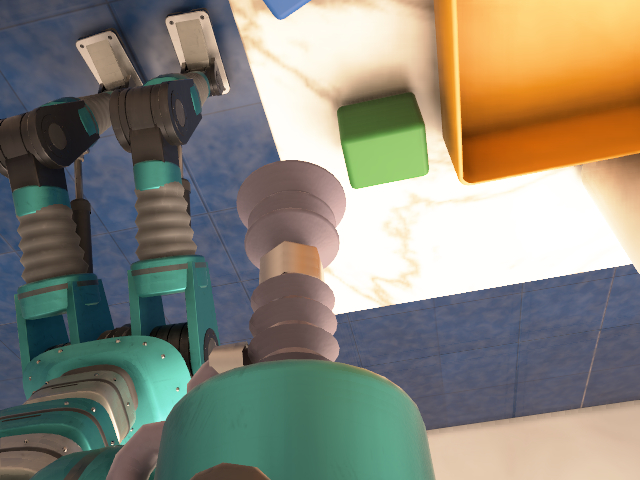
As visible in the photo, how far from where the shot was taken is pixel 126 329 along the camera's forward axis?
2.725 ft

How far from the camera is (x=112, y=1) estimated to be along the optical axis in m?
1.13

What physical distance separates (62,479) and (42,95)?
112.5 cm

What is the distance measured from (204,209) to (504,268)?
1.18 meters

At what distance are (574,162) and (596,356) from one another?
6.946 ft

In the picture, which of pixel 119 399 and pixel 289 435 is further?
pixel 119 399

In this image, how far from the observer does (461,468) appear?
2.36m

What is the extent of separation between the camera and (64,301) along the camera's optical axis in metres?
0.80

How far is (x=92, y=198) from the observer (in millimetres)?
1487

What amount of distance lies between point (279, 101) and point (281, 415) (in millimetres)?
297

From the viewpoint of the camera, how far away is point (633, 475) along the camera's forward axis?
220.2cm

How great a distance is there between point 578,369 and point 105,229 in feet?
6.14

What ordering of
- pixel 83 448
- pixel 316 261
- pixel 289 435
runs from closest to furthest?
pixel 289 435 → pixel 316 261 → pixel 83 448

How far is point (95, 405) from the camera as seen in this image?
61.3 centimetres

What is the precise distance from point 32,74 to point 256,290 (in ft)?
4.45

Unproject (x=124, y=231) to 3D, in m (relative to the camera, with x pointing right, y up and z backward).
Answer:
(-0.566, 0.025, -1.576)

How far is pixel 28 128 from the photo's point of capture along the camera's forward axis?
81.8cm

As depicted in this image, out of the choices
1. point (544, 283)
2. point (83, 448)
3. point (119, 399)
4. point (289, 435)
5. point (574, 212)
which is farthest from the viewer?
point (544, 283)

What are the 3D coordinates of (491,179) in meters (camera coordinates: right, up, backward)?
(0.104, 0.037, -0.329)

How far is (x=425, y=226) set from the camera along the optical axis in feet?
1.39

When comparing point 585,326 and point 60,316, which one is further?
point 585,326

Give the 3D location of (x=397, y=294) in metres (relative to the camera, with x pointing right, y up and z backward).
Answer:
(0.068, -0.048, -0.477)

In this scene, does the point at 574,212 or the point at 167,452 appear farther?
the point at 574,212
